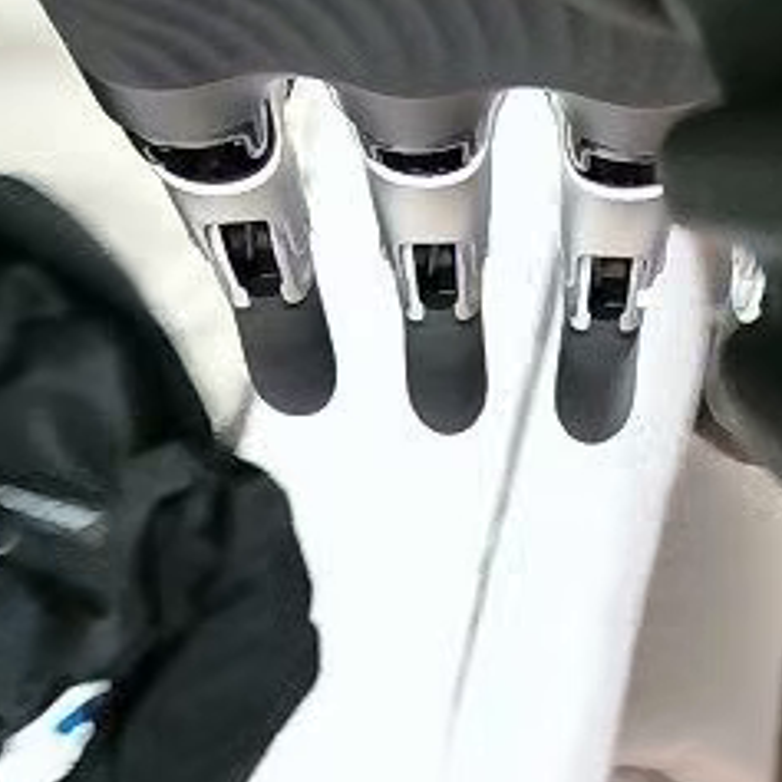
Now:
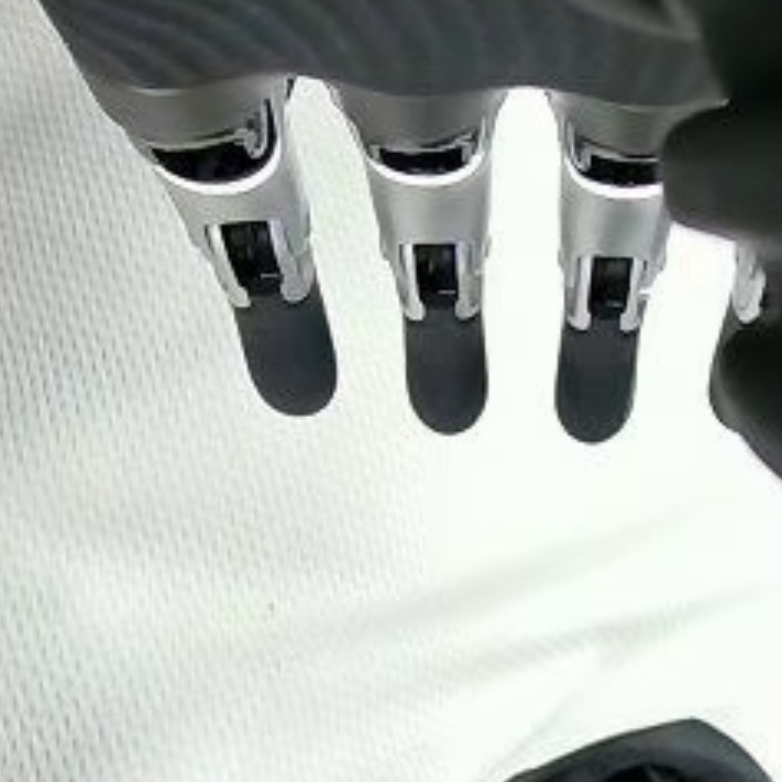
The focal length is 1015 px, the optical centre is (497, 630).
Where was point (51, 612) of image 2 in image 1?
out of view
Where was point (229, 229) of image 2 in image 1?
on the gripper
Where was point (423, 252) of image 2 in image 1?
on the gripper
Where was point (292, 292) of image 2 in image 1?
on the gripper
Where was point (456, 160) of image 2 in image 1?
on the gripper
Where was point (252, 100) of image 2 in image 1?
on the gripper
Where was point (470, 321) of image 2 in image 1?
on the gripper
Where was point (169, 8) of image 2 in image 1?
on the gripper
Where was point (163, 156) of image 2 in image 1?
on the gripper
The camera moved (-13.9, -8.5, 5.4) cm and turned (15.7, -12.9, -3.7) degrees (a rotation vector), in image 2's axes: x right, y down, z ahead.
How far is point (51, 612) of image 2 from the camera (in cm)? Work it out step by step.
Same point in image 1: out of view, so can't triangulate
Depth by eye ≈ 19.5 cm
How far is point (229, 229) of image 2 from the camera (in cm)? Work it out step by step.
Same point in image 1: it moves with the camera, so can't triangulate
Depth by eye ≈ 12.4 cm
